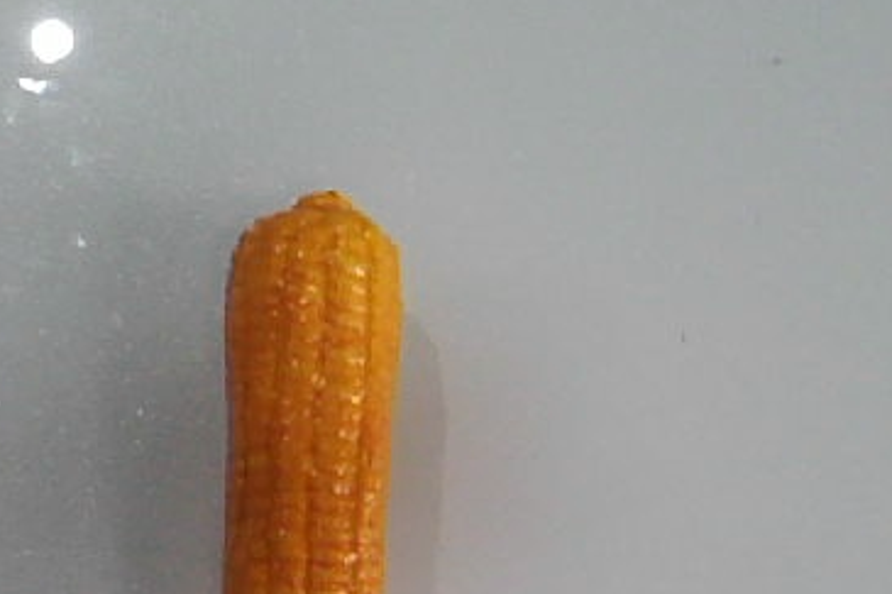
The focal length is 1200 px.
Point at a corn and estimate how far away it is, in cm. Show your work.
Pixel: (316, 270)
Opposite edges: (229, 472), (387, 482)
Apparent size = sqrt((387 - 229)**2 + (482 - 472)**2) = 158 px
Actual size ~ 3.8 cm
Distance = focal length * actual size / apparent size = 1200 * 3.8 / 158 = 28.9 cm
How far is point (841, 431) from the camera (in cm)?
32.2
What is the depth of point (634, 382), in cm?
32.6
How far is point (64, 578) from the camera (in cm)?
32.0
